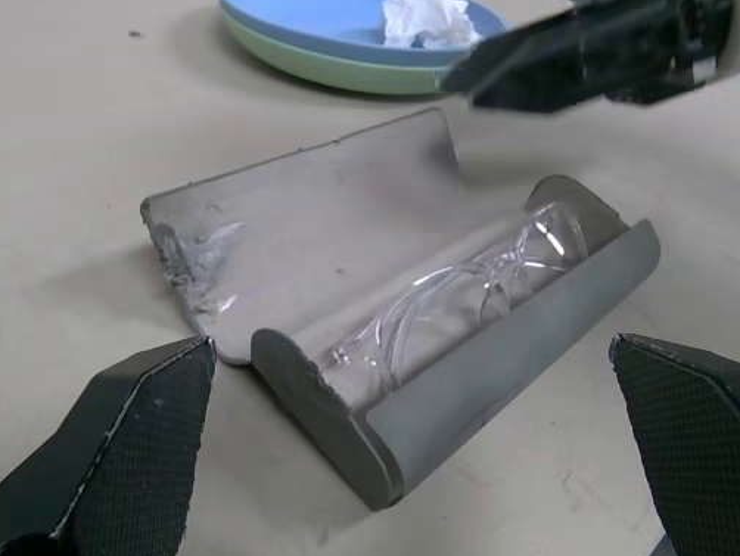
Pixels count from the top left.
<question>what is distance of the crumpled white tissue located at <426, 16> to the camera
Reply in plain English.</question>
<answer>The depth is 37.4 cm.</answer>
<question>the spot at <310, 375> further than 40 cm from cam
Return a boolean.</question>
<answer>false</answer>
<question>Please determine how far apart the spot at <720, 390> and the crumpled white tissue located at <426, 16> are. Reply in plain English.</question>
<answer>~35.0 cm</answer>
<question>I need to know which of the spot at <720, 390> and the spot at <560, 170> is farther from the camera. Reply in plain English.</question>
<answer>The spot at <560, 170> lies farther out.</answer>
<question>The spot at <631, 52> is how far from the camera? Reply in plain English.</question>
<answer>23.1 cm or so.</answer>
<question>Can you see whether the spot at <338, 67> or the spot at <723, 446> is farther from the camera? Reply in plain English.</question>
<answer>The spot at <338, 67> is farther.</answer>
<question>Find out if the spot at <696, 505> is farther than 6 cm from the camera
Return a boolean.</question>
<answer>true</answer>
